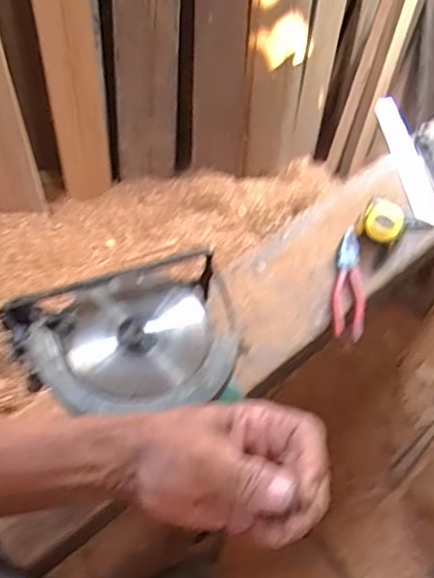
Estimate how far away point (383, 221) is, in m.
0.954
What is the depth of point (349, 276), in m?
0.928
